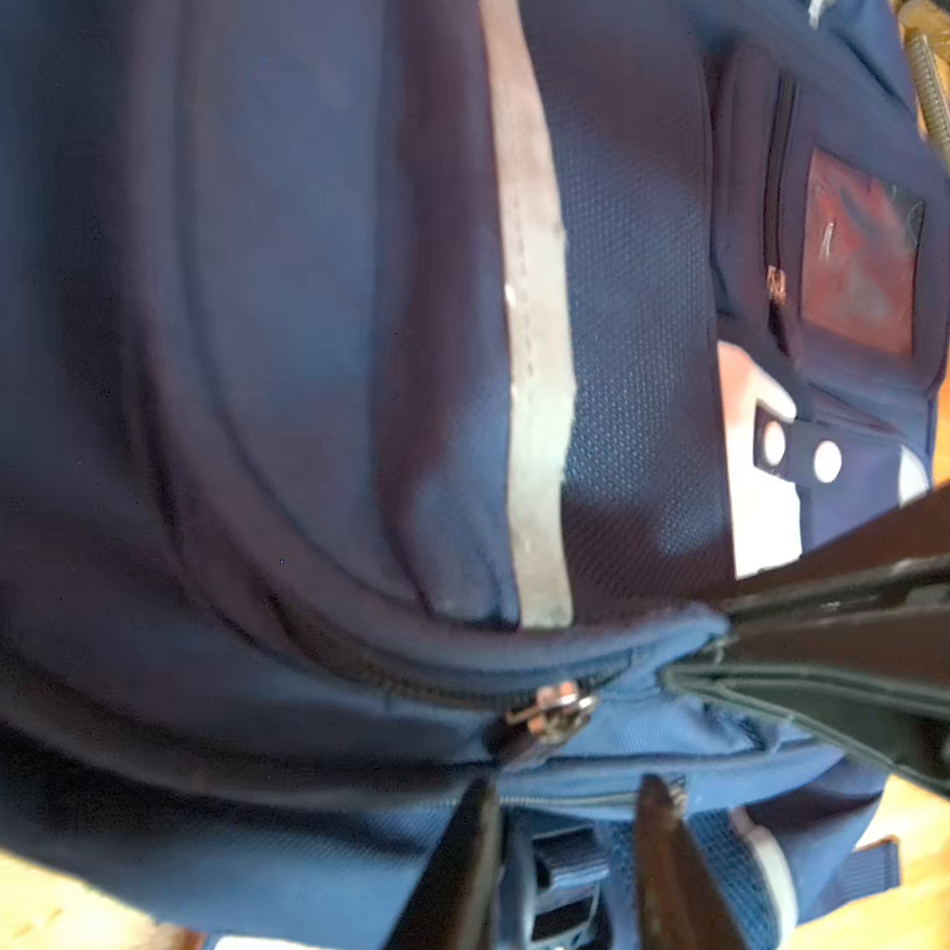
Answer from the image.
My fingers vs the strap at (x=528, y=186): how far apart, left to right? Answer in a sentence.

To be in line with the strap at (x=528, y=186), the fingertips should slide 0.5 centimeters to the left.

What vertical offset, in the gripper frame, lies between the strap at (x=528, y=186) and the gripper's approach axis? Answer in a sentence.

In the gripper frame, the strap at (x=528, y=186)'s up/down displacement from the approach line is 8.7 centimeters up.

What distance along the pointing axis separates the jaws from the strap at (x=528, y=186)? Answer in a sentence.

Along the gripper's pointing direction, the strap at (x=528, y=186) lies ahead of the fingertips by 6.3 centimeters.

